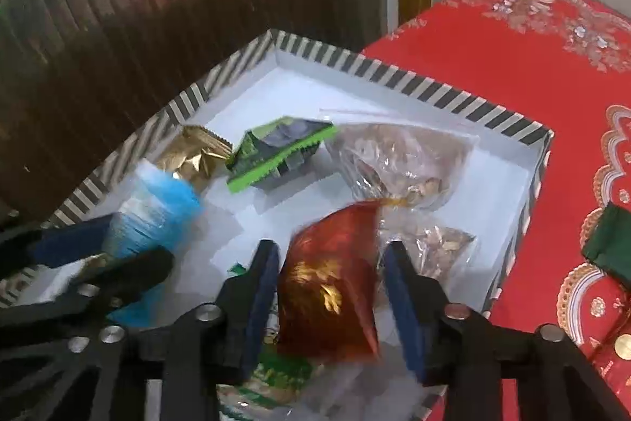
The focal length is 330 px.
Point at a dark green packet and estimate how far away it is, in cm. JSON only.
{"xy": [273, 149], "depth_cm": 17.1}
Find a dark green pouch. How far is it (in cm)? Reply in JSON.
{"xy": [608, 246], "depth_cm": 14.1}
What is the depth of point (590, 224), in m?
0.16
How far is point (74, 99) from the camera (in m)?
0.29
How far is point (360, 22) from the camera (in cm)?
60.7
